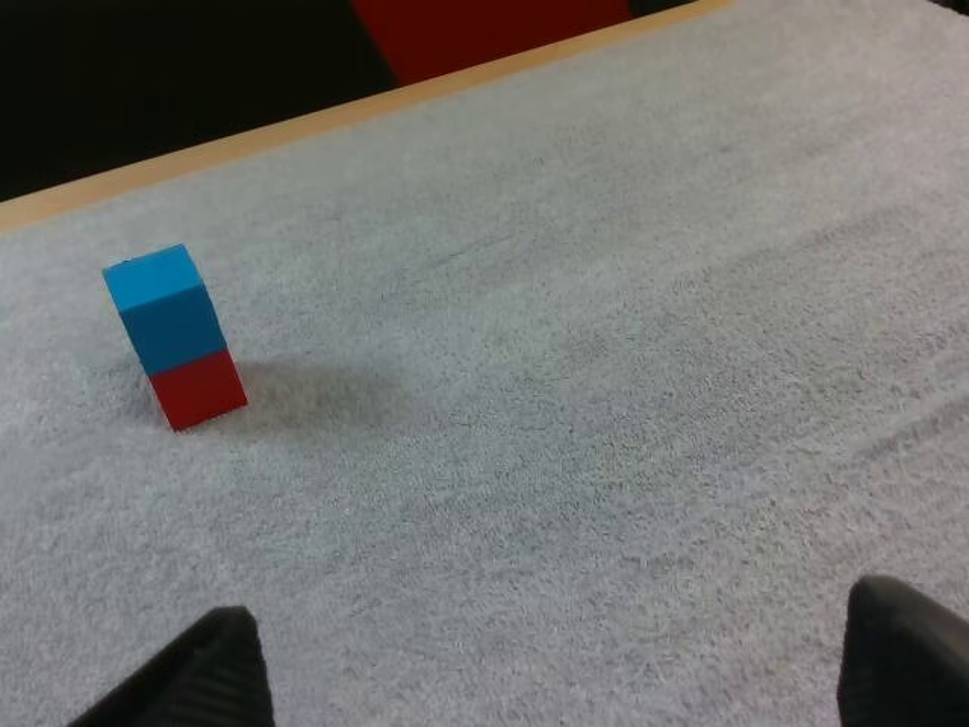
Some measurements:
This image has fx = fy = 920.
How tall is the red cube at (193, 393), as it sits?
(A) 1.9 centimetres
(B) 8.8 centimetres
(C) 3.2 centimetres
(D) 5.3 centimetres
(C) 3.2 centimetres
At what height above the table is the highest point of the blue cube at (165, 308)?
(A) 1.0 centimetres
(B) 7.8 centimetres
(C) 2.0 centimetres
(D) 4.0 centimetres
(B) 7.8 centimetres
